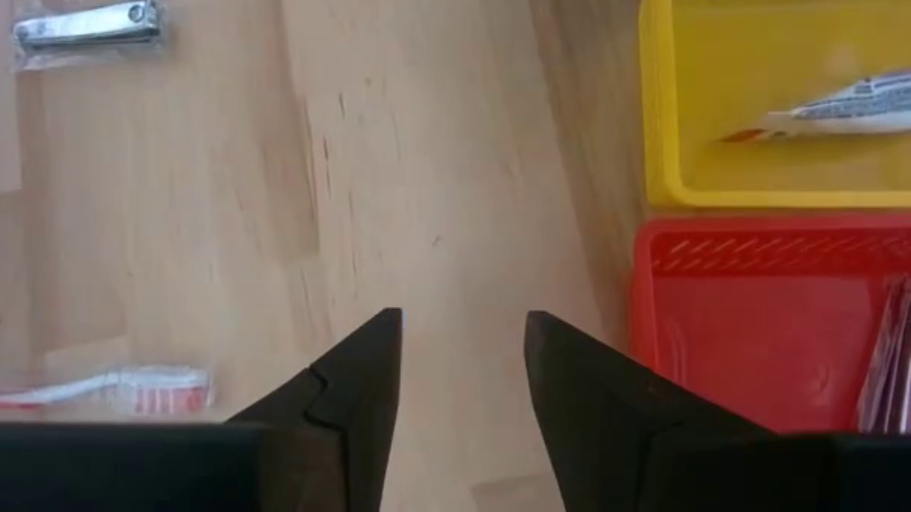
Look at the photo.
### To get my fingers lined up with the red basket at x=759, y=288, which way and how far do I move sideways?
For the red basket at x=759, y=288: 12.0 cm right.

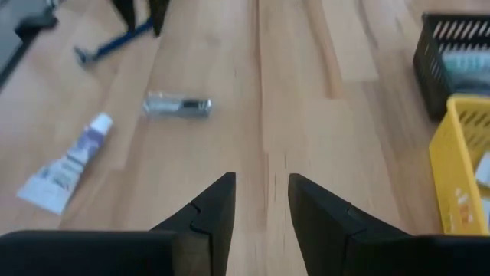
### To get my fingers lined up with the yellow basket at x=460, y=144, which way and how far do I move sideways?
For the yellow basket at x=460, y=144: 14.0 cm right.

